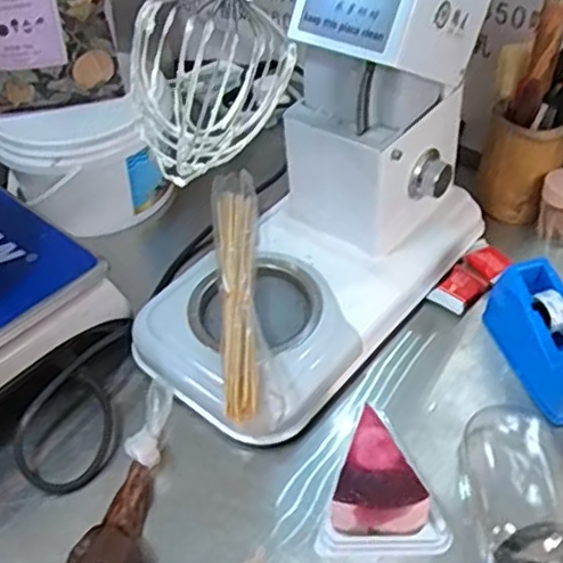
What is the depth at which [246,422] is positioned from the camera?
0.62 meters

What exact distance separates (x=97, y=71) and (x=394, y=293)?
0.44 meters

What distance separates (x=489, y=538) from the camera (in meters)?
0.57

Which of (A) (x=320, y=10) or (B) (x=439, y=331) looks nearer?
(A) (x=320, y=10)

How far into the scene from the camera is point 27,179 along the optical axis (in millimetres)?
897

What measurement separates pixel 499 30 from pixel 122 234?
1.735 feet

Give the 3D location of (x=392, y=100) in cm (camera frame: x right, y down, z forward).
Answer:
(10.7, -17.5, 66.7)

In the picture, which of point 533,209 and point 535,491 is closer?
point 535,491

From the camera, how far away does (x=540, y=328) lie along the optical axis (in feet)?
2.21

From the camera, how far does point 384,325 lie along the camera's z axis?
28.99 inches

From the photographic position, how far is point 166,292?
0.75 metres

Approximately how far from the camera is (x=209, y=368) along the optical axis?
69.9 cm

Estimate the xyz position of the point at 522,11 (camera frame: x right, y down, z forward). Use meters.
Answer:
(0.274, -0.308, 0.786)

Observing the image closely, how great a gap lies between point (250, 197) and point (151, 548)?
0.40 meters

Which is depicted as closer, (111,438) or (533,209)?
(111,438)

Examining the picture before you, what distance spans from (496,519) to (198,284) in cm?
36.3

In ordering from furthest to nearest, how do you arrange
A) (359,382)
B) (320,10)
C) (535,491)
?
(359,382) → (320,10) → (535,491)

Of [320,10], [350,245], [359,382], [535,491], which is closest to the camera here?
[535,491]

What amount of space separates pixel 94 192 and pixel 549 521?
59.5 cm

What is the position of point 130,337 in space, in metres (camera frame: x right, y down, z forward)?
(-0.164, 0.060, 0.748)

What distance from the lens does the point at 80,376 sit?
0.70 meters

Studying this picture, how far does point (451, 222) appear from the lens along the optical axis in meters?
0.81

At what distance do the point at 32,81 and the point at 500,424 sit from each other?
63.0cm
